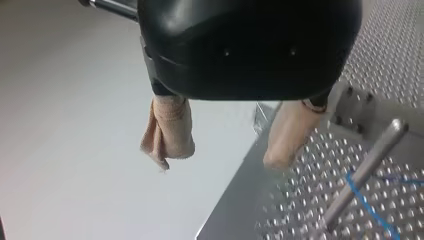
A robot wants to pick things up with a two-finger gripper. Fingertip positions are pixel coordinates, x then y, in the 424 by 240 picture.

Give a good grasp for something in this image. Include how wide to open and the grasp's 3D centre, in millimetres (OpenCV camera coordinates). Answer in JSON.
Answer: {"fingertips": [[362, 153], [404, 154]], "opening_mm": 34, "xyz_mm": [128, 19, 233]}

